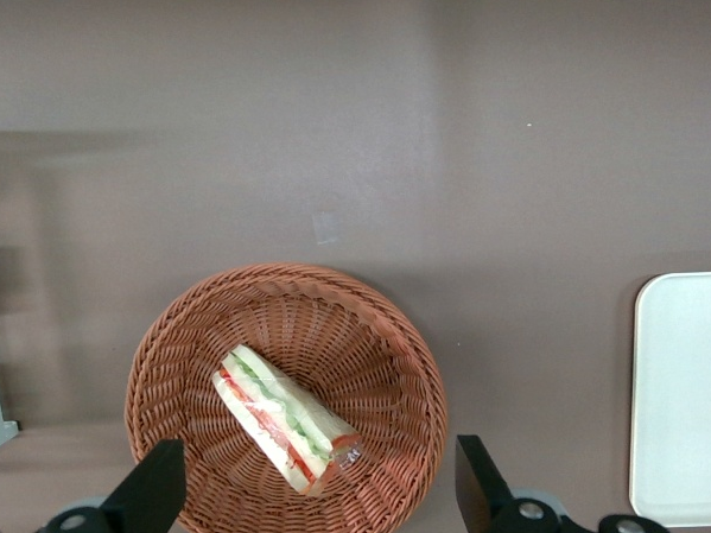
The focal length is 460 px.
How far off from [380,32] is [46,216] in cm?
37.7

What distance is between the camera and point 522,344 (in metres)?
0.47

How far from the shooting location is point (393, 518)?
425 mm

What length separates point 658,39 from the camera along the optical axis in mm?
435

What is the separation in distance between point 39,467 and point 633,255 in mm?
657

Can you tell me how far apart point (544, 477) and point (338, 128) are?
1.362 ft

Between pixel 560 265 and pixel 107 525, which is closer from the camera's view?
pixel 107 525

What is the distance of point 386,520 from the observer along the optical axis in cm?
42.8

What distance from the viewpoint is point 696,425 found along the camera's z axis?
466 mm

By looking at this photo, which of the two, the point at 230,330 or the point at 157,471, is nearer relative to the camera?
the point at 157,471

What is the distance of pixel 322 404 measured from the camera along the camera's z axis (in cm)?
43.6

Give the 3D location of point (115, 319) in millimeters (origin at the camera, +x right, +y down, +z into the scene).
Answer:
(-248, 55, 470)

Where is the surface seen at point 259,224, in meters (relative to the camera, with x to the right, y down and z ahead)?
(-0.096, -0.041, 0.458)

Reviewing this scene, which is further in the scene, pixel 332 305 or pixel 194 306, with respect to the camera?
pixel 332 305

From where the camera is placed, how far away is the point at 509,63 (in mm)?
439

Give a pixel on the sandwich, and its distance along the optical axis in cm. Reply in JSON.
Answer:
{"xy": [284, 418], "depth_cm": 37.8}

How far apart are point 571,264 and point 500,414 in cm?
16.9

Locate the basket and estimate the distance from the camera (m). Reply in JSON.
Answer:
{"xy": [159, 353], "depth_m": 0.423}

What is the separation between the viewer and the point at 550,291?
1.506ft
